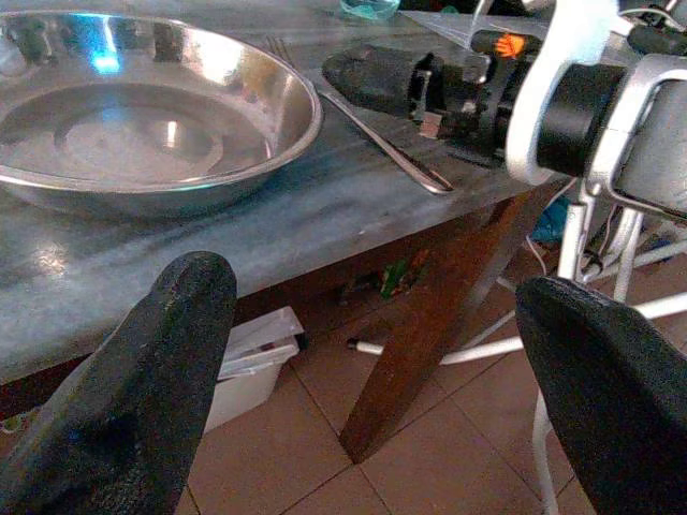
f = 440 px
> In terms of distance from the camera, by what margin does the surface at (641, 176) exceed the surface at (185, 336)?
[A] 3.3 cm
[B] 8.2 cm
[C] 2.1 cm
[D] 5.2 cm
B
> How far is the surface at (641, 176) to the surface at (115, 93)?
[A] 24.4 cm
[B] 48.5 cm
A
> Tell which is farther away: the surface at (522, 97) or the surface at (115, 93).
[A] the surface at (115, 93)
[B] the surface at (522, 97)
A
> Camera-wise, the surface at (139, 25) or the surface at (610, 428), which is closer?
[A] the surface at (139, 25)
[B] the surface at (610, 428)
B
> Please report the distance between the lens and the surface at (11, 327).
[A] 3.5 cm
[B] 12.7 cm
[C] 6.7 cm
B
